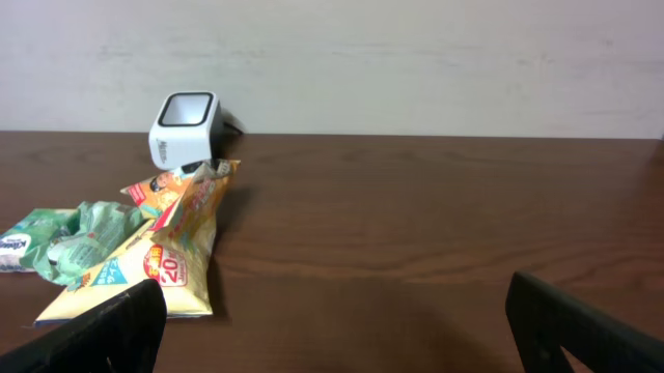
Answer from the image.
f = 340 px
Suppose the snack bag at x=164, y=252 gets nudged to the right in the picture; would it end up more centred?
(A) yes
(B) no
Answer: (A) yes
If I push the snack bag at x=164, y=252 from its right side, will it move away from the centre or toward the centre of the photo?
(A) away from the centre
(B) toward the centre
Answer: (A) away from the centre
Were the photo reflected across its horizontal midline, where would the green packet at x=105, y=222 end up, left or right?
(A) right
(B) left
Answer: (B) left
